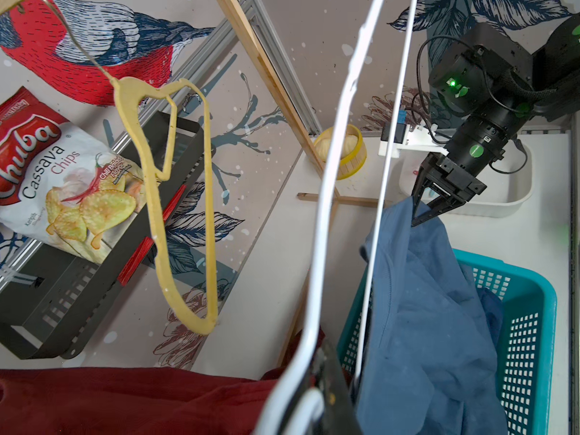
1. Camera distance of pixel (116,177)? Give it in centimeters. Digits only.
41.7
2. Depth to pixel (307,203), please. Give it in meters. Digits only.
0.757
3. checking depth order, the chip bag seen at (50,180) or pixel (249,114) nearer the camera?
chip bag seen at (50,180)
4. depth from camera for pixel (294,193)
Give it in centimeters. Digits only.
80.9
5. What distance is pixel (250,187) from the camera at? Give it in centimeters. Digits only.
81.0
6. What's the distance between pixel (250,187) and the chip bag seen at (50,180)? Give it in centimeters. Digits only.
47.9
